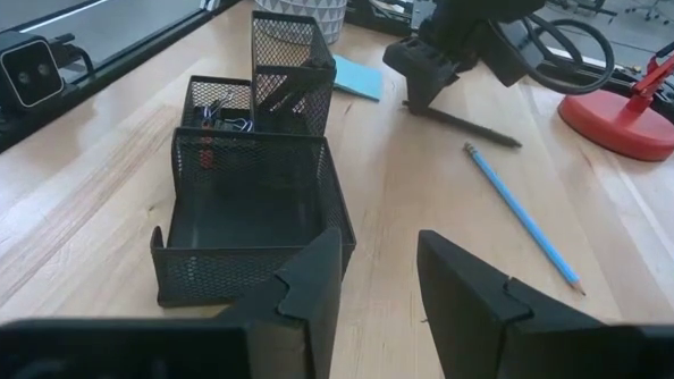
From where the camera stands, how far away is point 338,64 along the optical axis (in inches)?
18.83

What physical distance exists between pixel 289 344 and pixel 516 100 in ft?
1.84

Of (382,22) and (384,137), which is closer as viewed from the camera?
(384,137)

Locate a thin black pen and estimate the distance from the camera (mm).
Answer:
(472, 126), 429 mm

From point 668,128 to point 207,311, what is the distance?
23.43 inches

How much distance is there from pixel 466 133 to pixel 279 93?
0.24m

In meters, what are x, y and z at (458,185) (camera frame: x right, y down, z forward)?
(0.114, -0.004, 0.345)

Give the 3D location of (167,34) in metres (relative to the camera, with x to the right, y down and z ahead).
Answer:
(-0.211, -0.193, 0.468)

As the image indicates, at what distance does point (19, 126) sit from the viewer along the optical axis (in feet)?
0.95

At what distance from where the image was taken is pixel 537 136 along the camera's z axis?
1.473 feet

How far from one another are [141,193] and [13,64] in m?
0.14

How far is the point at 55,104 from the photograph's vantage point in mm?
316

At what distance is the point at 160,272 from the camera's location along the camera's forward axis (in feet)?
0.63

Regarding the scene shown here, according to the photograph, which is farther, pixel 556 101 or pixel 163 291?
pixel 556 101

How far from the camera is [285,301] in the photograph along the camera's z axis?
0.07 metres

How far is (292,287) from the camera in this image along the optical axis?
70 mm

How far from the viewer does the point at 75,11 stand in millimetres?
2422

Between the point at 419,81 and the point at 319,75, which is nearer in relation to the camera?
the point at 319,75
